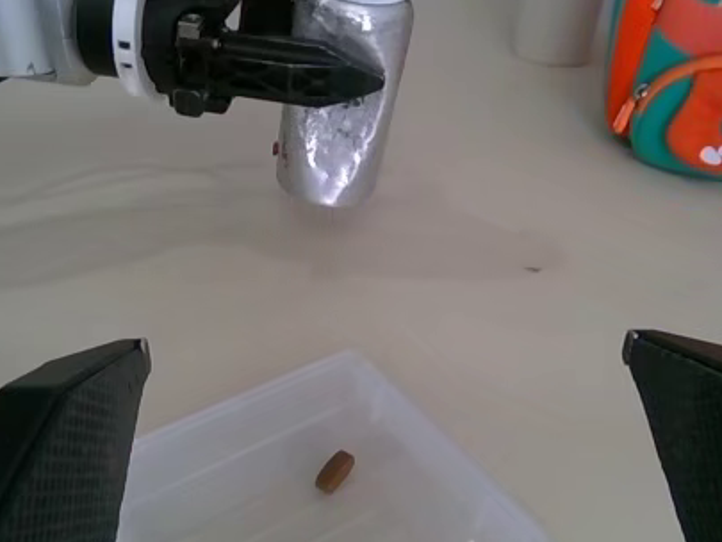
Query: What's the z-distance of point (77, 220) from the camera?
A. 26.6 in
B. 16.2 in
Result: B
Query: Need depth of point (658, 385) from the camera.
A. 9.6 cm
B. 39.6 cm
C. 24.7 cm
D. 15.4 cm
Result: A
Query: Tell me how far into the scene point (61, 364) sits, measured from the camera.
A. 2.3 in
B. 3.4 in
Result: B
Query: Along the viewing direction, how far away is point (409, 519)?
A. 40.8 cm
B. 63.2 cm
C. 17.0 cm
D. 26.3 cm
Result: D
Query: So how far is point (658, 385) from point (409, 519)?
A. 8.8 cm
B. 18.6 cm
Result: B
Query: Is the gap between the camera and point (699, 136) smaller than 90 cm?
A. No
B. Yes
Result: B
